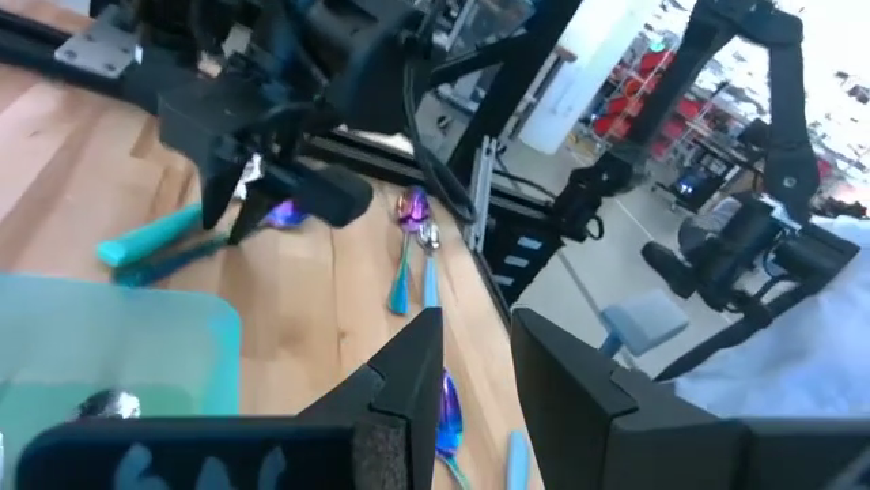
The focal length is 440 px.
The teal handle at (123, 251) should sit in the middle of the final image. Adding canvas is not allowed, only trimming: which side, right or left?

right

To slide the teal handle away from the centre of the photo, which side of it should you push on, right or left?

right

